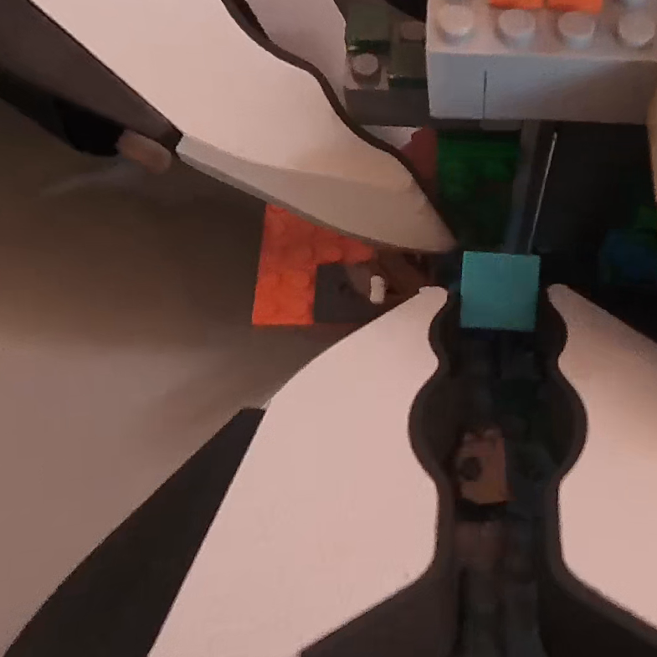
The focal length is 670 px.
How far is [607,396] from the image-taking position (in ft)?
0.295

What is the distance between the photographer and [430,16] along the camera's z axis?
0.293 feet

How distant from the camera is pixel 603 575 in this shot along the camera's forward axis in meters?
0.066

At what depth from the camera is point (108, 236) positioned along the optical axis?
0.205 metres

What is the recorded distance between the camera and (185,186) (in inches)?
8.16

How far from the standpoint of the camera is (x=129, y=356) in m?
0.191

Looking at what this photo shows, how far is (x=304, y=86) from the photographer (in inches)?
5.02
